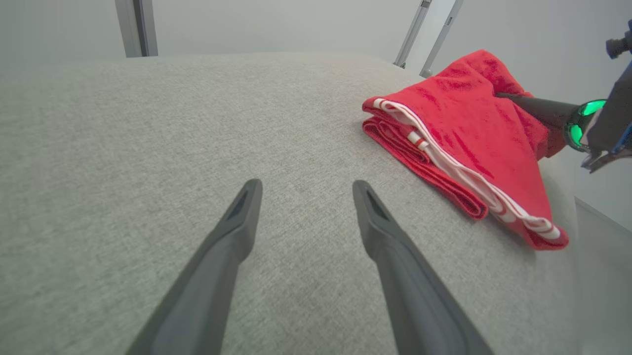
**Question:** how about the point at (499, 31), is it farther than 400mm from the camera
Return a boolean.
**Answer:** true

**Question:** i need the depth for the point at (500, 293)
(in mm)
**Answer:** ~139mm

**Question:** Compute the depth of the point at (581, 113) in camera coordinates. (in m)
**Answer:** ~0.204m

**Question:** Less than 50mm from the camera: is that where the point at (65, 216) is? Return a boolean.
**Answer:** false

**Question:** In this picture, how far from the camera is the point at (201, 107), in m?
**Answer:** ~0.192m

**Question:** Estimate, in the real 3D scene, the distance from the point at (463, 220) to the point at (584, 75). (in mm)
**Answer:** ~891mm

